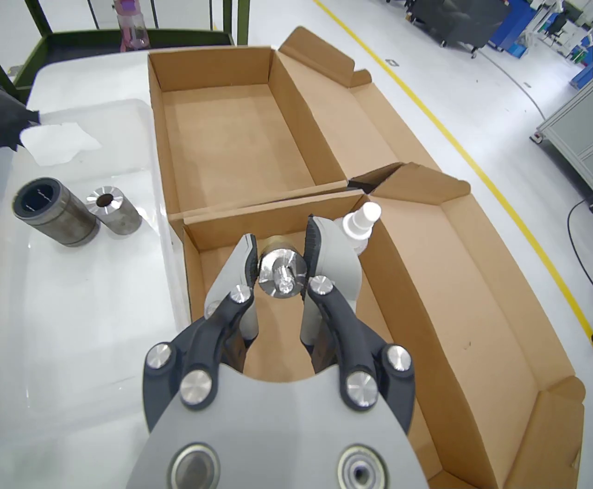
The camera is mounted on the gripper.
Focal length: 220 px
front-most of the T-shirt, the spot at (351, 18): no T-shirt in view
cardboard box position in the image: (463, 316)
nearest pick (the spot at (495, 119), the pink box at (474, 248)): not in view
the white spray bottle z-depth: 17.3 cm
